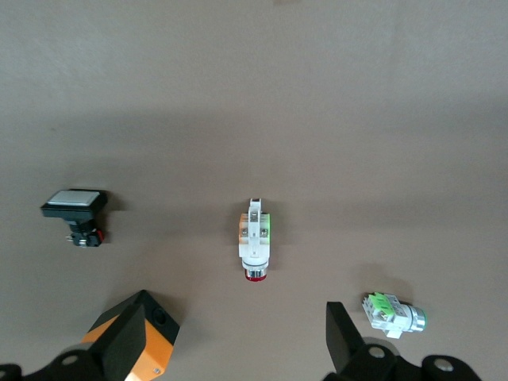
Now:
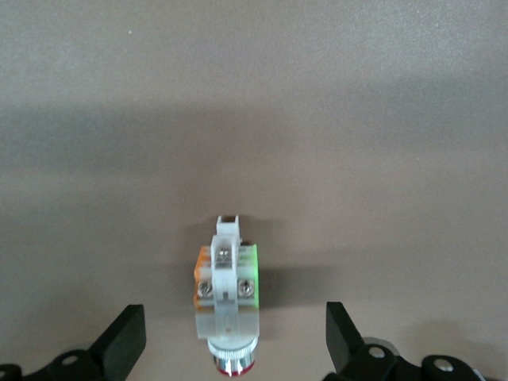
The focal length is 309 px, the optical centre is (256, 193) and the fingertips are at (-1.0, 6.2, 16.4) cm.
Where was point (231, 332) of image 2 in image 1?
[255, 255]
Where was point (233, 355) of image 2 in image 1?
[255, 268]
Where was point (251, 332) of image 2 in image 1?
[265, 256]
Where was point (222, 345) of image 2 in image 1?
[250, 263]
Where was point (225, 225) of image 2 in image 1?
[254, 202]
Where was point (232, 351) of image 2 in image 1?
[255, 266]
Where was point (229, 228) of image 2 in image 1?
[256, 204]
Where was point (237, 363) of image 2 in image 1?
[256, 273]
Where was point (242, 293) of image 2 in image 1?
[262, 234]
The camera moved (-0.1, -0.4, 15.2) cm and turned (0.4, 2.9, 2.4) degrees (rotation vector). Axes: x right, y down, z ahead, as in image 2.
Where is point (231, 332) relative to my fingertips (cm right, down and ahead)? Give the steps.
Same point in image 1: (255, 255)
Lens distortion: small
With the camera's turn undone = (255, 255) rotated by (-0.4, -2.9, -2.4) degrees = (242, 258)
Parallax in y = 258 - 332 = -74 px
Pixels from centre = 258 - 193 = 65 px
Depth = (focal length × move down - pixels from centre × move ahead) / parallax = (309 × (-0.4) - 65 × 15.2) / (-74) = (-123.6 - 988) / (-74) = -1111.6 / (-74) = 15.0 cm
Right of the camera = (x - centre x) × depth / focal length = (231 - 256) × 15.0 / 309 = -1.2 cm
Down from the camera = (y - centre y) × depth / focal length = (332 - 193) × 15.0 / 309 = 6.7 cm
Offset = (right, down, depth) - fingertips = (-1.2, 6.7, 15.0) - (-1.0, 6.2, 16.4) = (-0.2, 0.5, -1.4) cm
If I closed now, would that point be between the fingertips? yes
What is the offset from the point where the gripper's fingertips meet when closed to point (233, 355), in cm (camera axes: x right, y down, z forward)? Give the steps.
Same point in image 1: (255, 268)
Lens distortion: small
With the camera's turn undone = (255, 268) rotated by (-0.4, -2.9, -2.4) degrees = (243, 271)
Parallax in y = 271 - 355 = -84 px
Pixels from centre = 271 - 193 = 78 px
Depth = (focal length × move down - pixels from centre × move ahead) / parallax = (309 × (-0.4) - 78 × 15.2) / (-84) = (-123.6 - 1185.6) / (-84) = -1309.2 / (-84) = 15.6 cm
Right of the camera = (x - centre x) × depth / focal length = (233 - 256) × 15.6 / 309 = -1.2 cm
Down from the camera = (y - centre y) × depth / focal length = (355 - 193) × 15.6 / 309 = 8.2 cm
Offset = (right, down, depth) - fingertips = (-1.2, 8.2, 15.6) - (-1.0, 6.2, 16.4) = (-0.2, 2.0, -0.8) cm
If I closed now, would that point be between the fingertips? no
